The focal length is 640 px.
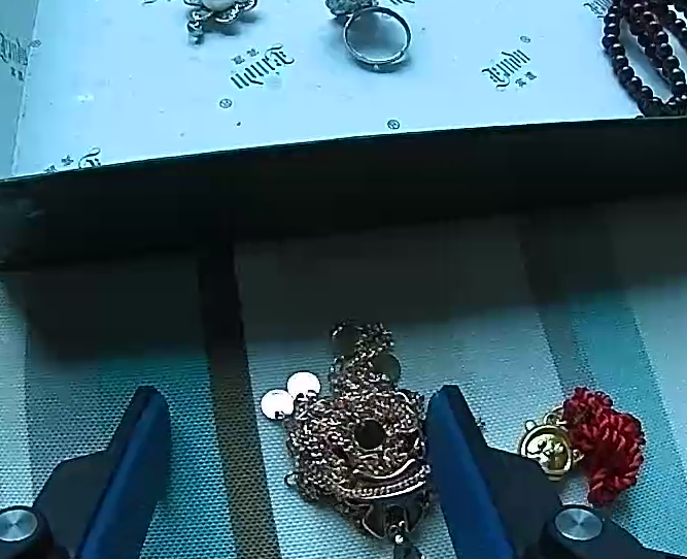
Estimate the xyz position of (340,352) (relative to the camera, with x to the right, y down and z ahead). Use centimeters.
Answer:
(-0.1, 1.5, 13.4)

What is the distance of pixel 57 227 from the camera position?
120mm

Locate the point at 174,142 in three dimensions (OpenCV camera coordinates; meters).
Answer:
(-0.042, -0.034, 0.152)

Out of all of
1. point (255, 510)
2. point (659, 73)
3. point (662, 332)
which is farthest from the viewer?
point (659, 73)

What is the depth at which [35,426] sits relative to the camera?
12.0 centimetres

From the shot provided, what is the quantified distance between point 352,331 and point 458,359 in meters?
0.024

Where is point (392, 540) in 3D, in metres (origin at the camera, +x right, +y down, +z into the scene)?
(0.010, 0.052, 0.118)

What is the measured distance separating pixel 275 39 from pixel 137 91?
0.042 metres

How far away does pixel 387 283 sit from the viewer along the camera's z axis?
0.142 m

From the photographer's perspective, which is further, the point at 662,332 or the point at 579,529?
the point at 662,332

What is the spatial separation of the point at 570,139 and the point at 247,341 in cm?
8.0

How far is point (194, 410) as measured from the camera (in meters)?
0.126

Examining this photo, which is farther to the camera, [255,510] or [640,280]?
[640,280]

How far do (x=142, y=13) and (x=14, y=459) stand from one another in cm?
13.1

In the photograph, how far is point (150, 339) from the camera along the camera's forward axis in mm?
131

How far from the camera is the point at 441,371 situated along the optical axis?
13.5 centimetres

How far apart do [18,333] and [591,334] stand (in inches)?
5.19

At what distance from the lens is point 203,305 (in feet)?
0.445

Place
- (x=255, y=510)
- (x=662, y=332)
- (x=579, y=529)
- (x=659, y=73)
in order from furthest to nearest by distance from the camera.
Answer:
(x=659, y=73)
(x=662, y=332)
(x=255, y=510)
(x=579, y=529)

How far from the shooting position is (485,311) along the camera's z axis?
0.464 feet

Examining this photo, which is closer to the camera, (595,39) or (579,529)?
(579,529)

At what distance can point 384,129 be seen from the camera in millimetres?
160

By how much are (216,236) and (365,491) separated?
6.3 cm
